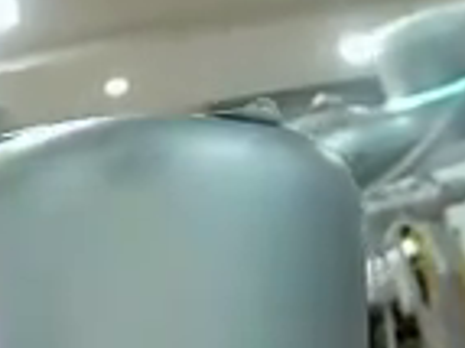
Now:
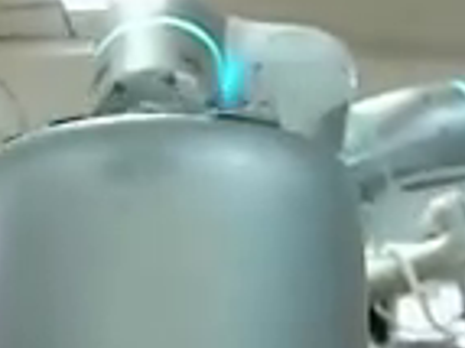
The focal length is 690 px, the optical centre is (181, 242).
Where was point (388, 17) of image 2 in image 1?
out of view
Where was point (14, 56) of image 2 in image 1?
out of view
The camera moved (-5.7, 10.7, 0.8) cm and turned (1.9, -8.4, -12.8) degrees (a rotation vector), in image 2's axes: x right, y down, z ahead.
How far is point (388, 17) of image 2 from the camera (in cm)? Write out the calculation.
Match in image 1: out of view, so can't triangulate
Estimated depth ≈ 356.9 cm
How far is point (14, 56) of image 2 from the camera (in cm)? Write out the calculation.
Match in image 1: out of view, so can't triangulate
Estimated depth ≈ 401.7 cm
